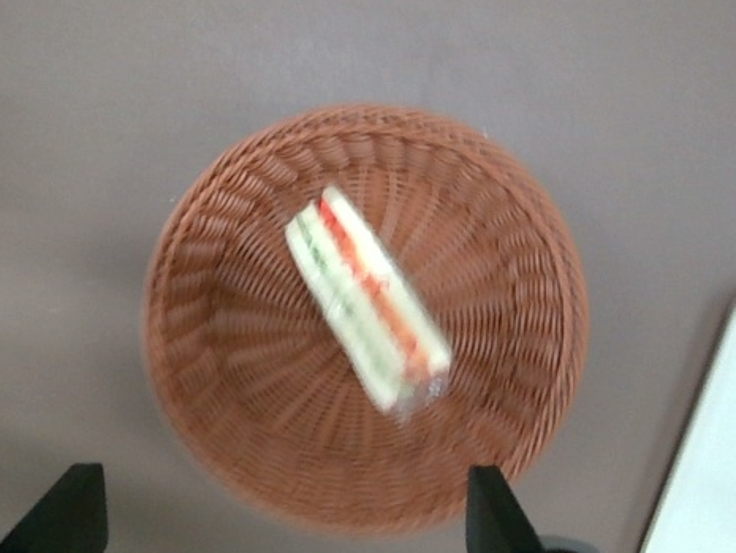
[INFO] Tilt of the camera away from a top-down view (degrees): 10
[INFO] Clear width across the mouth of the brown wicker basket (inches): 10.8
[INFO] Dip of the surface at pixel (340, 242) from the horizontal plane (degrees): 46
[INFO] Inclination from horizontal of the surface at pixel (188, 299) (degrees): 57
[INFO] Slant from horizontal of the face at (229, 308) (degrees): 2
